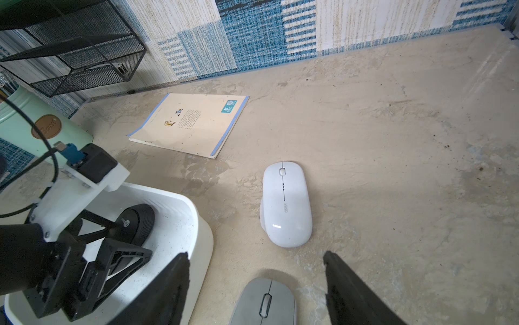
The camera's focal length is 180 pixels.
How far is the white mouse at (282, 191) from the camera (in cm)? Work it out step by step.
Actual span ≈ 11.0 cm
Endpoints: (279, 162), (289, 247)
Apparent span = √((289 - 279)² + (247 - 162)²) = 86 px
Depth = focal length · actual span / apparent span = 180 · 11.0 / 86 = 23.0 cm
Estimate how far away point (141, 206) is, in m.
0.295
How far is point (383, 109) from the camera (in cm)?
29.9
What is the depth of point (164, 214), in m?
0.301
